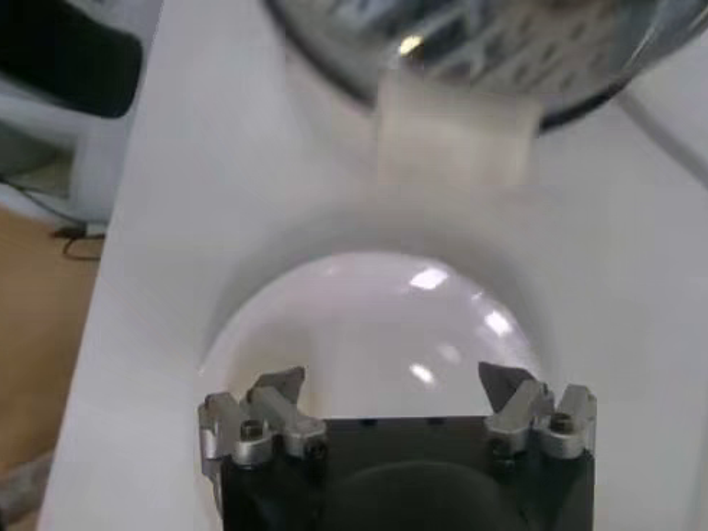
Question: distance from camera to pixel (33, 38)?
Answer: 31.1 inches

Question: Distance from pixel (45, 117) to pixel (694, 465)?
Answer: 45.1 inches

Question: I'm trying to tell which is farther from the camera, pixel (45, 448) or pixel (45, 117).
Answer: Pixel (45, 448)

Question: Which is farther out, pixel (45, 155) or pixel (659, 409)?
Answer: Pixel (45, 155)

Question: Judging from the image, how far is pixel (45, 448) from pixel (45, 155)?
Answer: 26.9 inches

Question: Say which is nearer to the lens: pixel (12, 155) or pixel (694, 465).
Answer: Pixel (694, 465)

